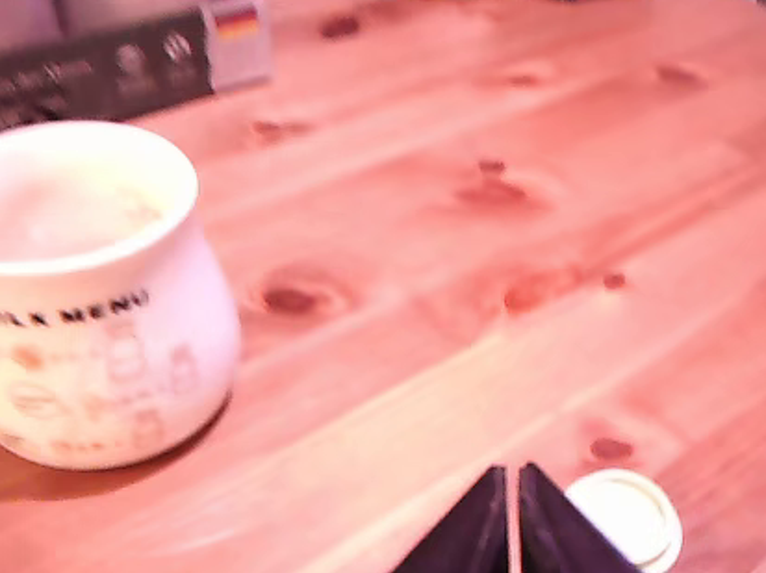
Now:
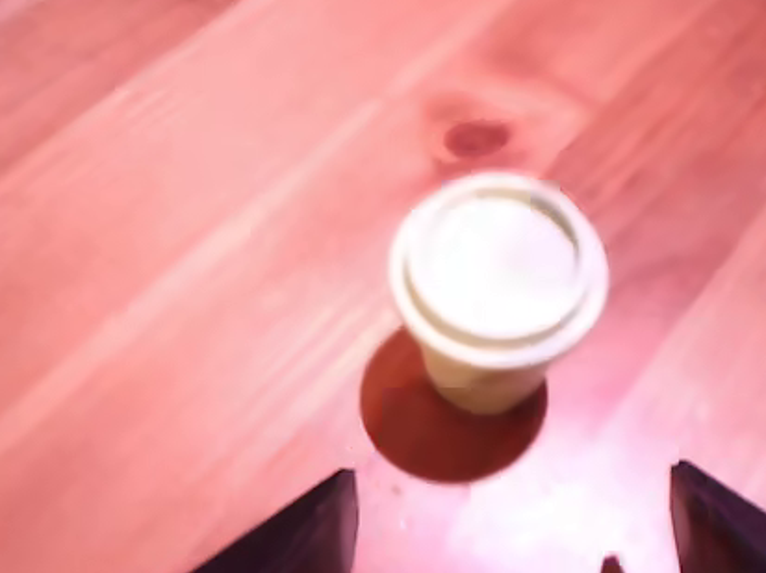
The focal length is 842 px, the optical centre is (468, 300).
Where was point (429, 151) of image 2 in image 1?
[580, 451]
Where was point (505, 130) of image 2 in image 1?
[630, 447]
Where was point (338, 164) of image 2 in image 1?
[524, 449]
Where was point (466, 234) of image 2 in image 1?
[603, 501]
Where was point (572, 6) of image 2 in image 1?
[683, 376]
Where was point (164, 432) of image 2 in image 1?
out of view
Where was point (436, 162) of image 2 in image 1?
[584, 459]
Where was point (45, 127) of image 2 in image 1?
[358, 398]
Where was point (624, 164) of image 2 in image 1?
[705, 482]
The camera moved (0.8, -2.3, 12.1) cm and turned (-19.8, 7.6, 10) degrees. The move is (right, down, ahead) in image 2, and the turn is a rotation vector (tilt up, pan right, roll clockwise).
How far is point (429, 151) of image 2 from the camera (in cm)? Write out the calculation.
In image 1: (580, 451)
Lens distortion: small
Without the rotation = (580, 451) rotated by (19.8, -7.6, -10) degrees = (466, 146)
Disparity in x = 466 - 429 = 37 px
Pixels from centre = 466 - 468 = -2 px
Depth = (focal length × move right - pixels from centre × move ahead) / disparity = (842 × 0.8 - (-2) × 12.1) / 37 = (673.6 - (-24.2)) / 37 = 697.8 / 37 = 18.9 cm
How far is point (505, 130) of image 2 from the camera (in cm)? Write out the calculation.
In image 1: (630, 447)
Lens distortion: small
Without the rotation = (630, 447) rotated by (19.8, -7.6, -10) degrees = (514, 134)
Disparity in x = 514 - 505 = 9 px, too small to triangulate
Depth by eye ≈ 20.3 cm
